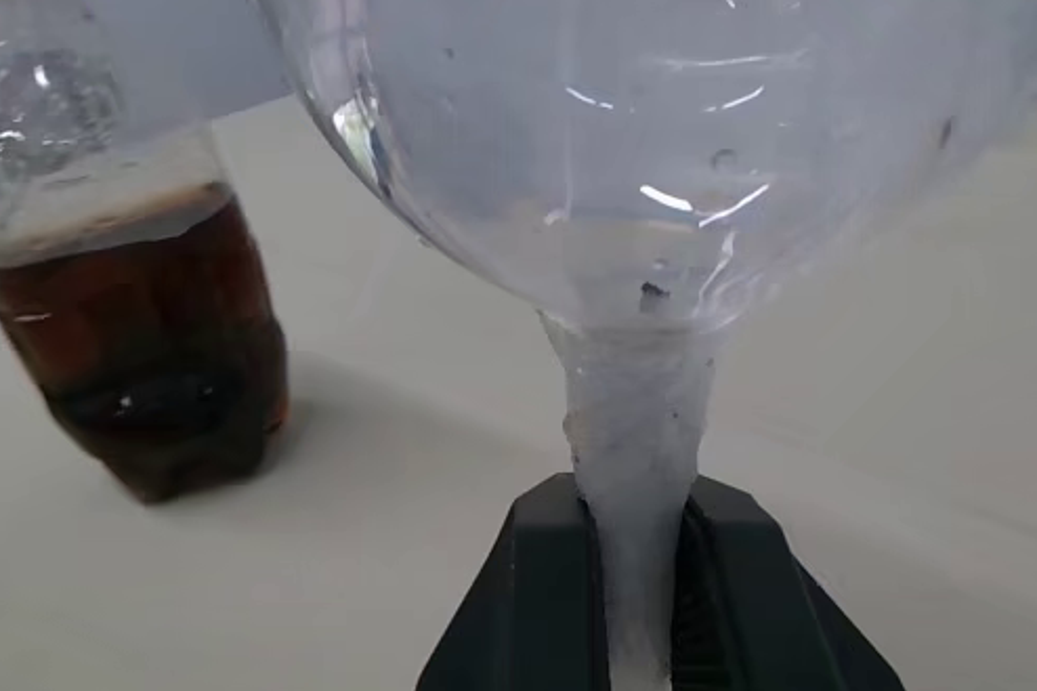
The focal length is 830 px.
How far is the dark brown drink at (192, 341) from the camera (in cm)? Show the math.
Physical span ≈ 6.9 cm
Edge pixels: (41, 388), (274, 316)
Span in pixels = √((274 - 41)² + (388 - 316)²) = 244 px
Depth = focal length · physical span / span in pixels = 830 · 6.9 / 244 = 23.5 cm
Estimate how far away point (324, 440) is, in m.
0.29
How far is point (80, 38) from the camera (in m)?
0.21
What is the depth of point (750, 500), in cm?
8.3
